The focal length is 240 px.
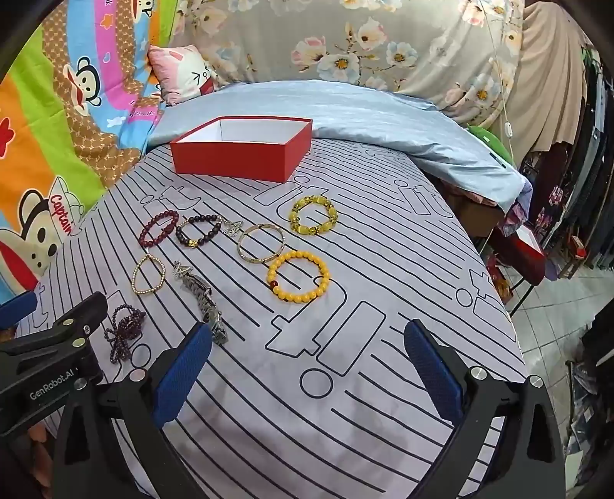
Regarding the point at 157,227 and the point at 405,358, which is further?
the point at 157,227

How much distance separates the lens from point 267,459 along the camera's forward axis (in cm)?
11.8

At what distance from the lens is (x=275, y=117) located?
1.514ft

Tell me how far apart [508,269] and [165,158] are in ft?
6.363

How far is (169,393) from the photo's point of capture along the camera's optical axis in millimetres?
61

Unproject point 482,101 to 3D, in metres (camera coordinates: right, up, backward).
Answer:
(0.921, 0.791, -0.815)

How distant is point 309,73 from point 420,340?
135.7 centimetres

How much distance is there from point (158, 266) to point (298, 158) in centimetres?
29.5

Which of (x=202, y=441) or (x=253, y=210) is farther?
(x=253, y=210)

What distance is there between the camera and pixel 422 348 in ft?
0.288

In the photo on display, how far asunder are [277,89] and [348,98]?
0.340 metres

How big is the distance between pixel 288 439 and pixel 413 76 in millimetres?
1465

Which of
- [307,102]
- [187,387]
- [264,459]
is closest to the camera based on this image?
[187,387]

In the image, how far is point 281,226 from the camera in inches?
11.69

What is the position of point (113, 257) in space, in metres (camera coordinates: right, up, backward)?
(-0.259, -0.008, -0.242)

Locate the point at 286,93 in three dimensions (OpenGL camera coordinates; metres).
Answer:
(-0.088, 0.680, -0.878)

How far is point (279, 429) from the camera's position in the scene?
135 millimetres

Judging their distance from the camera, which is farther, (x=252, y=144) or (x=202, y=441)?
(x=252, y=144)

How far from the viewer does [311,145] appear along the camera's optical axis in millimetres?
481

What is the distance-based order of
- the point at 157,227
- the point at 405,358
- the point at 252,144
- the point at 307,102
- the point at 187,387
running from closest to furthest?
the point at 187,387 < the point at 405,358 < the point at 157,227 < the point at 252,144 < the point at 307,102

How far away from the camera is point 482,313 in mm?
211

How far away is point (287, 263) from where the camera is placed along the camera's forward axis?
0.830 ft

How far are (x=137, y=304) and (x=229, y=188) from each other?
22.3cm
